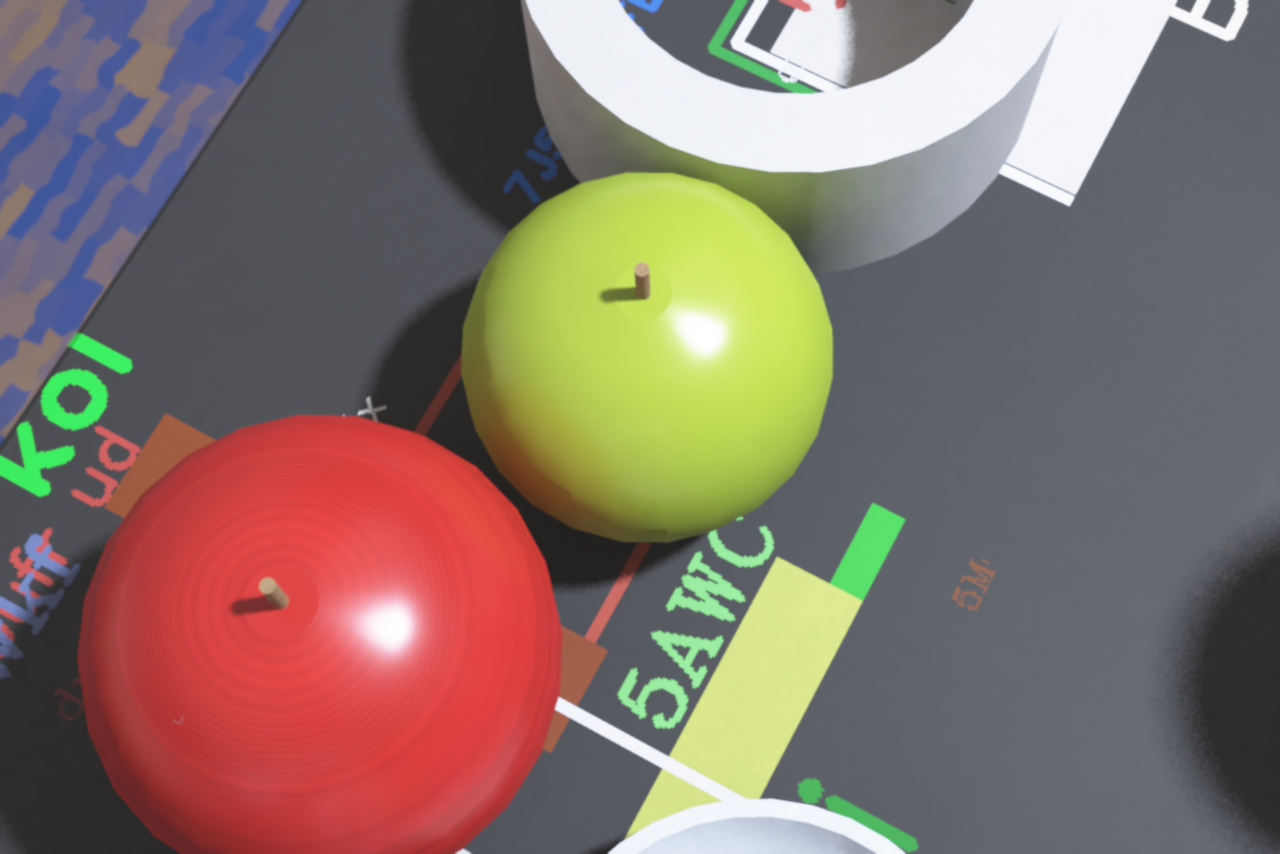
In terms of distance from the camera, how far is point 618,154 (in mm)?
370

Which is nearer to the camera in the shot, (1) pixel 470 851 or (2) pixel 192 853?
(2) pixel 192 853

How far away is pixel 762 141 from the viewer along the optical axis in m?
0.352

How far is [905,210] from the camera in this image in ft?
1.233

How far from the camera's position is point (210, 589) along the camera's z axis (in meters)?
0.301

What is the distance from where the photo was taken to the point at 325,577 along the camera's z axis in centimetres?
30.0

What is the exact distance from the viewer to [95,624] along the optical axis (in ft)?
1.026

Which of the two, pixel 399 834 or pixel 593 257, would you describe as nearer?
pixel 399 834

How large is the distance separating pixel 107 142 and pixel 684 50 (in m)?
1.102

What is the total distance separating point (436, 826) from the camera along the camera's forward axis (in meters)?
0.311

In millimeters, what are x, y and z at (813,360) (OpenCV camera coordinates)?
(30, -12, 340)

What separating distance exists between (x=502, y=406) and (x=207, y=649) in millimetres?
69

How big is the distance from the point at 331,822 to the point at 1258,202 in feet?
0.743

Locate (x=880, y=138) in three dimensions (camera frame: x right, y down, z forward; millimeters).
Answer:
(44, -52, 352)

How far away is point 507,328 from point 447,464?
0.027 meters

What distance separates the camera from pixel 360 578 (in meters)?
0.301

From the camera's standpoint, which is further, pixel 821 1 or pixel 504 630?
pixel 821 1

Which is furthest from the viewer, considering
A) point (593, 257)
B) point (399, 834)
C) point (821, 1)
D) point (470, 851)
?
point (821, 1)

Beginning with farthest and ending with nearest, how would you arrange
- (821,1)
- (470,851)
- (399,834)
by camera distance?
(821,1)
(470,851)
(399,834)

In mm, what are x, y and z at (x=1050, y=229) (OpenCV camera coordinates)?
(84, -40, 397)

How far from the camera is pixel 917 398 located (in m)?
0.386

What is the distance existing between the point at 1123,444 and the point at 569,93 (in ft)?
0.420

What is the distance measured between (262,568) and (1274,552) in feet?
0.641
